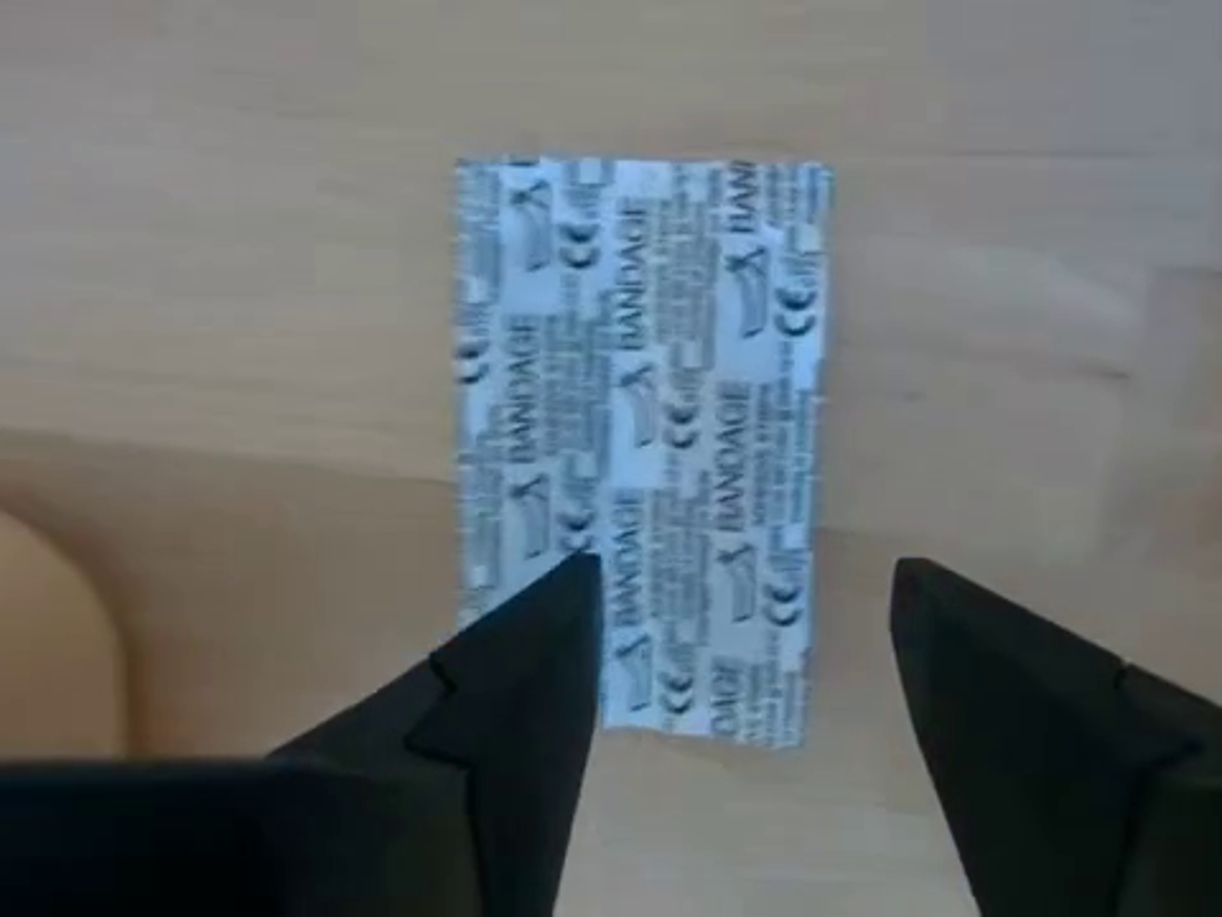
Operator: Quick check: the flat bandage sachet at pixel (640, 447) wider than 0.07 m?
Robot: no
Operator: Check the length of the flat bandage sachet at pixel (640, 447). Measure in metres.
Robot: 0.090 m
